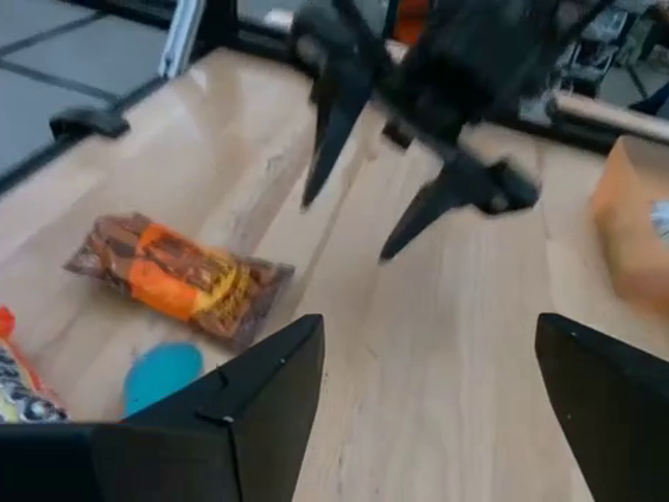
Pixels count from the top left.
[INFO] the ramen noodle packet at (213, 287) forward distance from tips along the gripper's pointing direction: 162 mm
[INFO] the ramen noodle packet at (213, 287) side relative to gripper (left/right): Left
